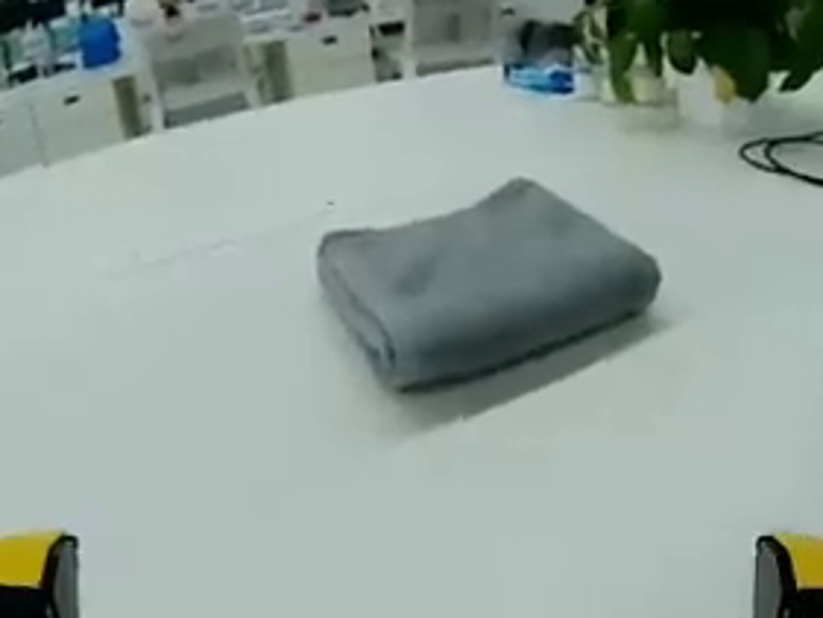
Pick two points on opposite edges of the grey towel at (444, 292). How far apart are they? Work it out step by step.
Real size ≈ 18.8 cm
Edge pixels: (345, 322), (626, 240)
Size in pixels = √((626 − 345)² + (322 − 240)²) = 293 px
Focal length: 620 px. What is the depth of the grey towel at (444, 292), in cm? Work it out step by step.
Distance from the camera = focal length × real size ÷ size in pixels = 620 × 18.8 ÷ 293 = 39.8 cm
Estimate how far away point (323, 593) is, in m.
0.23
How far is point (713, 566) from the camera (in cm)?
21.8
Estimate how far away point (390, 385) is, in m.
0.34
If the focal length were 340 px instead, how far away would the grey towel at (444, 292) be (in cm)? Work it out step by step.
Distance from the camera = focal length × real size ÷ size in pixels = 340 × 18.8 ÷ 293 = 21.8 cm
